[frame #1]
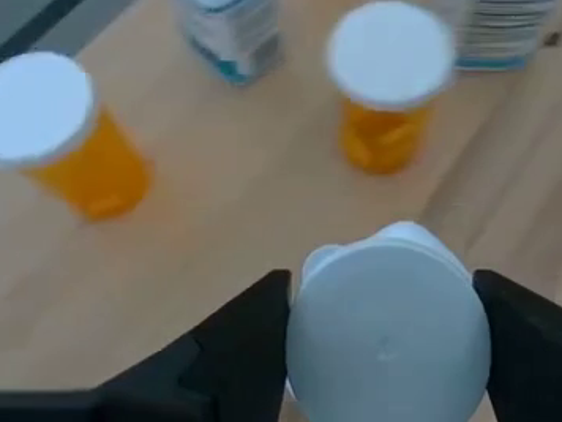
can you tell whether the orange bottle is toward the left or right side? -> left
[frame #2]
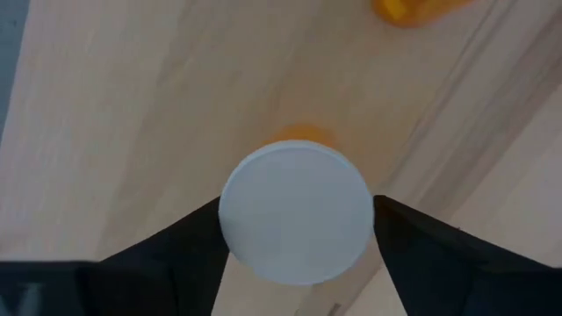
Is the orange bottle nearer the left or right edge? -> right
